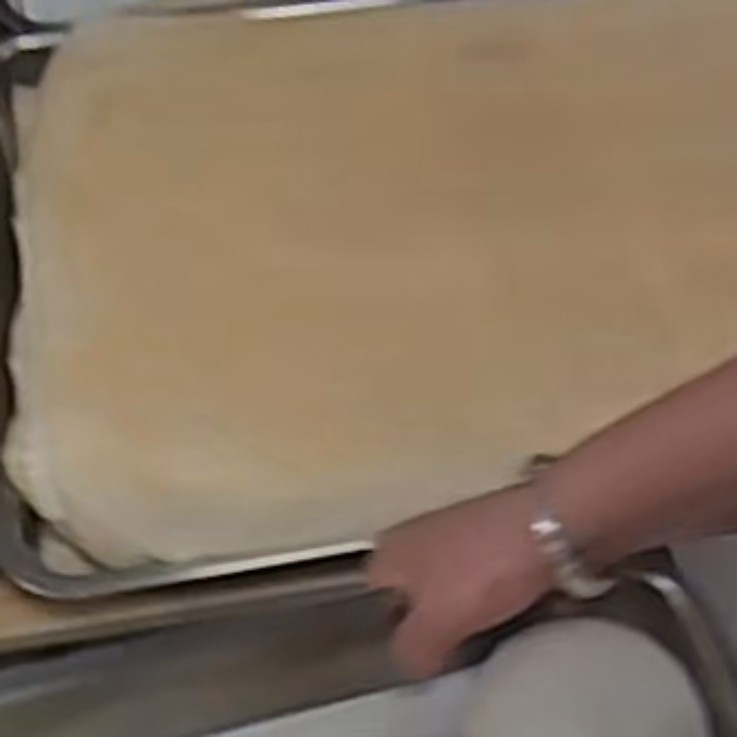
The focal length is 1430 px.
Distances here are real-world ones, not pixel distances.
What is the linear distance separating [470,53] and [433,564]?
0.403 m

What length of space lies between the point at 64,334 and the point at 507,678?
11.69 inches

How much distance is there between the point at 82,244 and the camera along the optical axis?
753mm

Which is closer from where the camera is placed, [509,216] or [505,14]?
[509,216]

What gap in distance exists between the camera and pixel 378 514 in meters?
0.681

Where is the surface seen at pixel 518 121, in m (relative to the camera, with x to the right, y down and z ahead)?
(0.084, -0.136, 0.800)

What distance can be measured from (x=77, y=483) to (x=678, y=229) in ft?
1.129

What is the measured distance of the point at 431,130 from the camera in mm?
801

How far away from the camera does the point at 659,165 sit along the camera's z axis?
30.89 inches

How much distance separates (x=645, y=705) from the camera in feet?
1.777

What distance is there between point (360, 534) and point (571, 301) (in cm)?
17.5

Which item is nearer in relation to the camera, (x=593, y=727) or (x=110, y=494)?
(x=593, y=727)

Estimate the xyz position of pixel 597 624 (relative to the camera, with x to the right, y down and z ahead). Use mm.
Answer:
(93, 103, 572)

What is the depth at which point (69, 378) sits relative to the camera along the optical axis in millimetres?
703

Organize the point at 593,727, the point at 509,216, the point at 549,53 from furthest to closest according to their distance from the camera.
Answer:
1. the point at 549,53
2. the point at 509,216
3. the point at 593,727

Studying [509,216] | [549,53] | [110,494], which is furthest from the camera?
[549,53]

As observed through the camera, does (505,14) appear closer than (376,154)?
No

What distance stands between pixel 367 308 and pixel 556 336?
9.8cm

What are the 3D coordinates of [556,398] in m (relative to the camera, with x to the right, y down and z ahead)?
(0.095, 0.015, 0.723)

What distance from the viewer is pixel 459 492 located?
692 millimetres

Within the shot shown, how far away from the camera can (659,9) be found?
87.2 cm

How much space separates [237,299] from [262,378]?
4.9 centimetres

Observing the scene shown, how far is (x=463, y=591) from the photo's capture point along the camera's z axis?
52.4 cm
